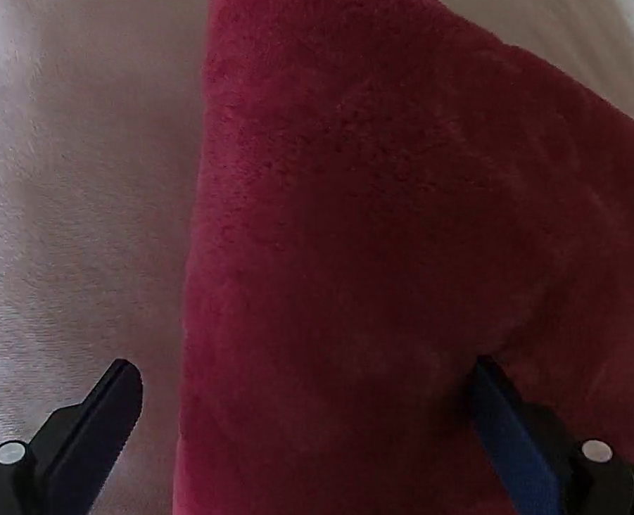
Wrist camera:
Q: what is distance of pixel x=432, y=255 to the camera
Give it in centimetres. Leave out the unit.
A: 11.1
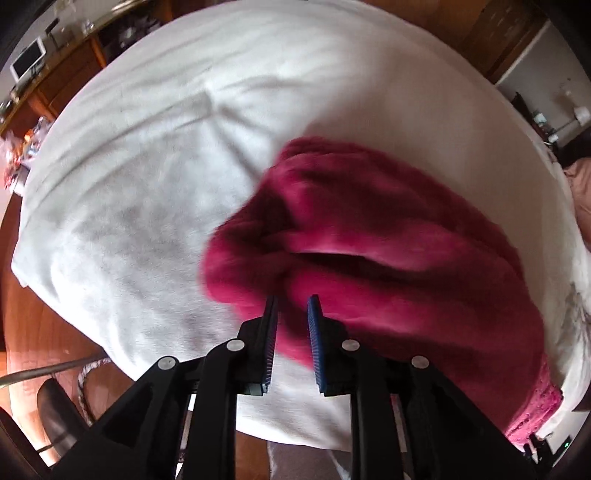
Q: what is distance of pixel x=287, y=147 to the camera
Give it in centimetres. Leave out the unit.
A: 20.6
